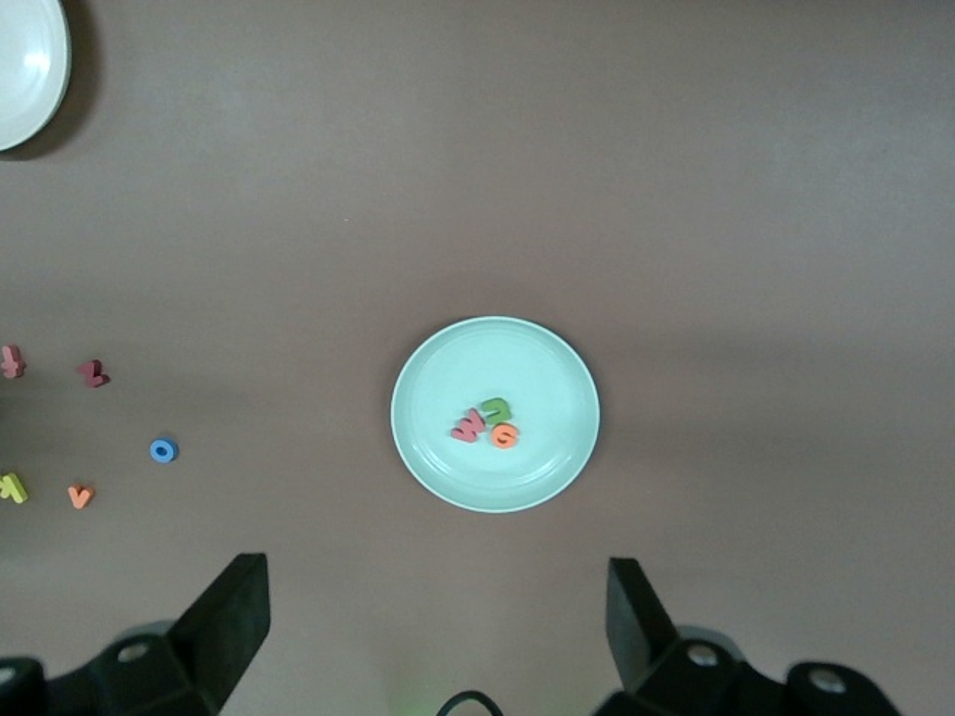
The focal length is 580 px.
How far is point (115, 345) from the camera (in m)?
0.576
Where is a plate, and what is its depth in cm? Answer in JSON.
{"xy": [485, 358], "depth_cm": 55.5}
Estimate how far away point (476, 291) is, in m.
0.545
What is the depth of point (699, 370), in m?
0.554
